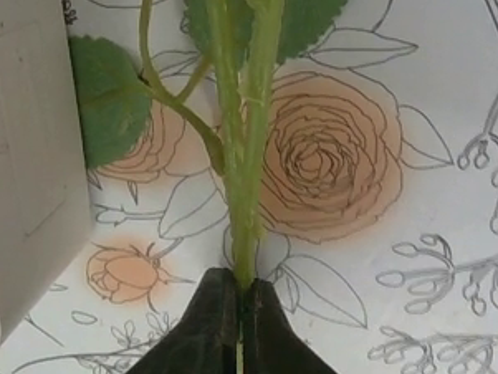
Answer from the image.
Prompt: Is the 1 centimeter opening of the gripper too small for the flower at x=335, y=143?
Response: Yep

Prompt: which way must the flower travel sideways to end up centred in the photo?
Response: Left

